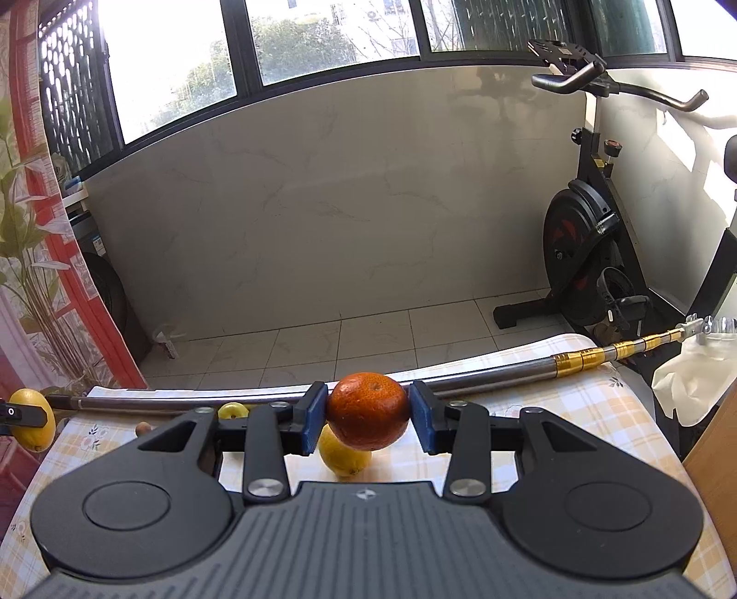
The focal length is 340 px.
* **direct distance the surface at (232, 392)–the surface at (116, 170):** 1.368 m
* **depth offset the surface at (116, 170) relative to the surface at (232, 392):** 0.669 m
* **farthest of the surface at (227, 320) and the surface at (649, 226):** The surface at (227, 320)
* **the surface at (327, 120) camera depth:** 1.118 m
